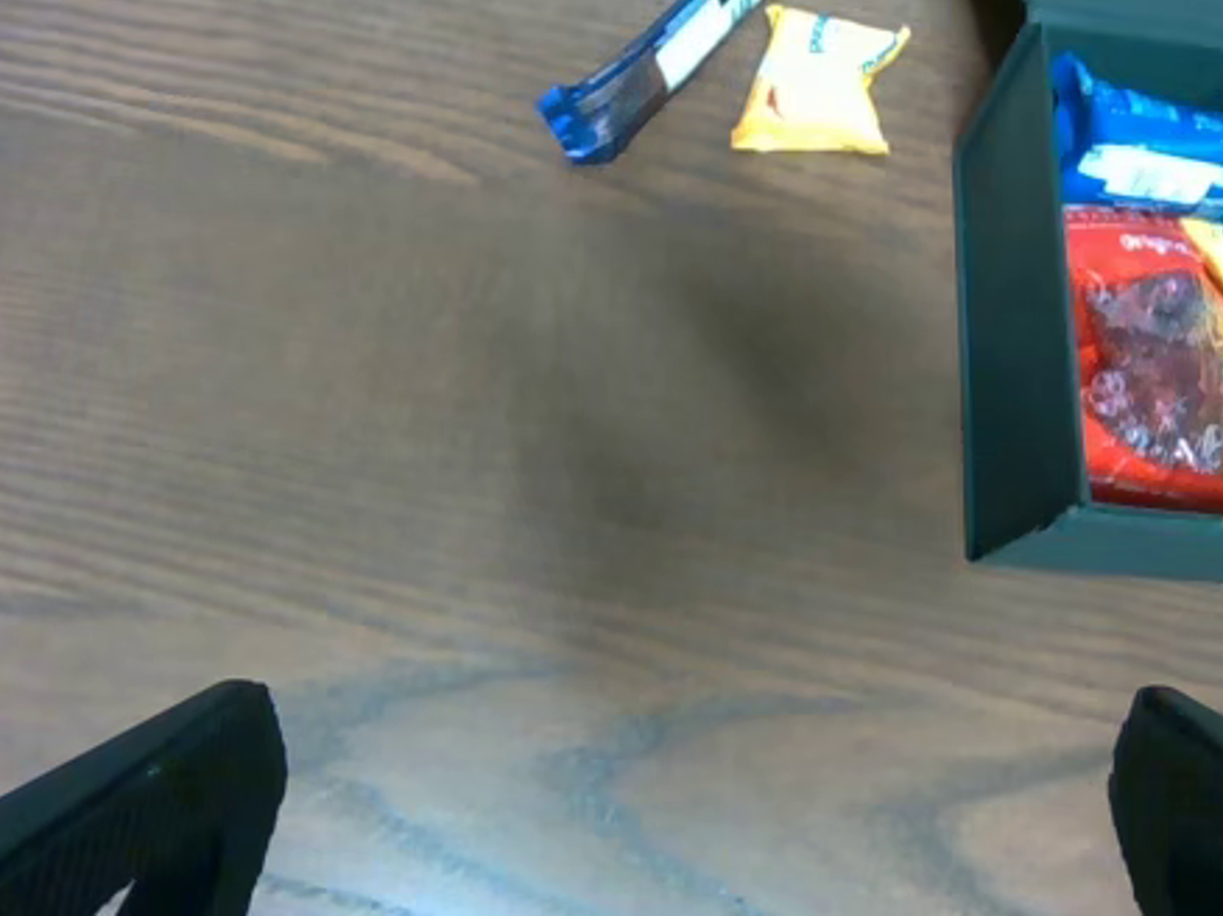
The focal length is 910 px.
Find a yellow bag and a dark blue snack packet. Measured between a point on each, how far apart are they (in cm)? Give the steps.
Yellow bag: at (811, 110), depth: about 36.5 cm
Dark blue snack packet: at (593, 110), depth: about 35.4 cm
Gap in the image plane: about 8.7 cm
Depth gap = 36.5 - 35.4 = 1.1 cm
Total distance = sqrt(gap in the image plane^2 + depth gap^2) = sqrt(8.7^2 + 1.1^2) = 8.8 cm
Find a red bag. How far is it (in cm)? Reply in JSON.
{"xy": [1171, 409], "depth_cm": 31.2}
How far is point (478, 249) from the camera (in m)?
0.36
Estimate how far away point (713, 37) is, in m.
0.38
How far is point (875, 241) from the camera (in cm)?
37.3
